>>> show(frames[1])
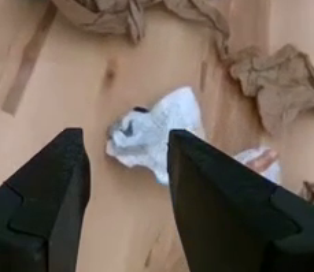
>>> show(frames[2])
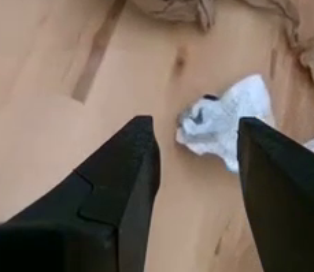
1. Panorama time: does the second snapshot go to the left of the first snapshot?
yes
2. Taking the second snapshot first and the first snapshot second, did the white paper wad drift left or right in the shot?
left
